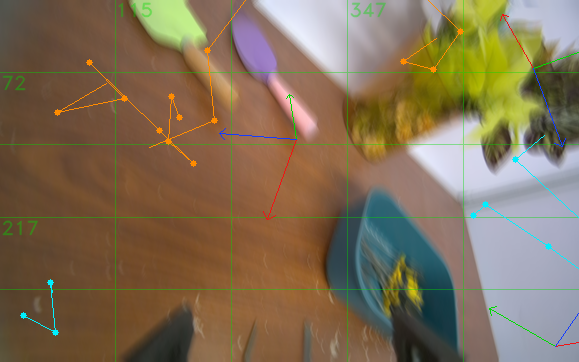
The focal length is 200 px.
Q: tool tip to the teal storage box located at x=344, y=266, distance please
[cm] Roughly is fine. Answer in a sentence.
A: I estimate 16 cm.
